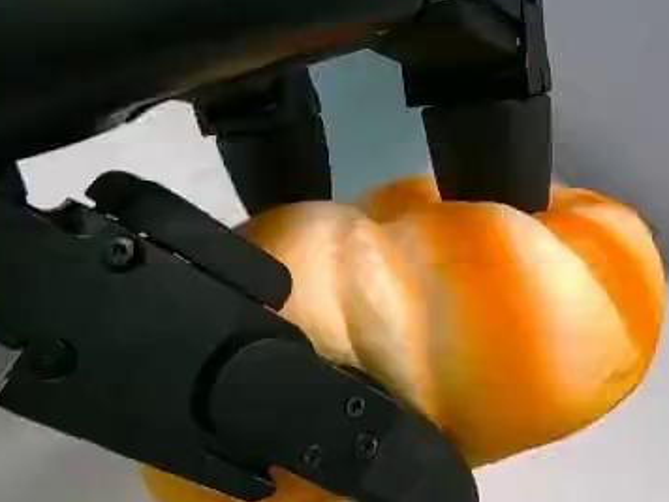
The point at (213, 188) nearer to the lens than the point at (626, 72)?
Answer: Yes
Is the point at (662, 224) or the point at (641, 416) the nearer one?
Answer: point at (641, 416)
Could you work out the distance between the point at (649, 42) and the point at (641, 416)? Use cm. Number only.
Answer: 18.2
